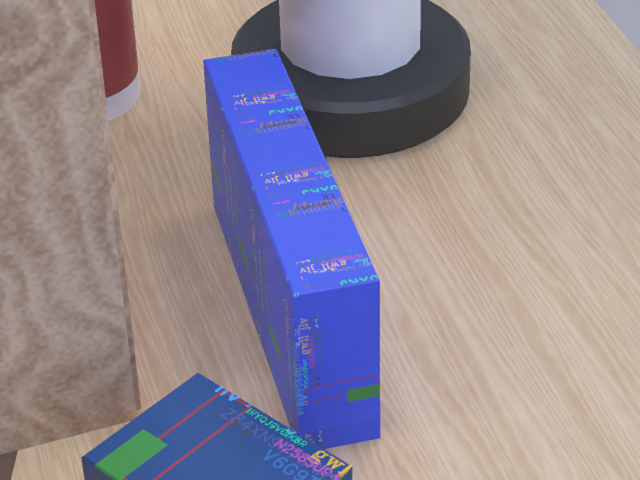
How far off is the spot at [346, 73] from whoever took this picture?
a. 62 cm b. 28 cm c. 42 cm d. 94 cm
d
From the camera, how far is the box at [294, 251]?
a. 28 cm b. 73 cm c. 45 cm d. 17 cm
b
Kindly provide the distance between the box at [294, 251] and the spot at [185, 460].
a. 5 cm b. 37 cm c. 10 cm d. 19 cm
c
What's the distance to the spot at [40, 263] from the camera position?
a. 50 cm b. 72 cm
b
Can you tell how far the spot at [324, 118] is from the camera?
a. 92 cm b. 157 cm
a
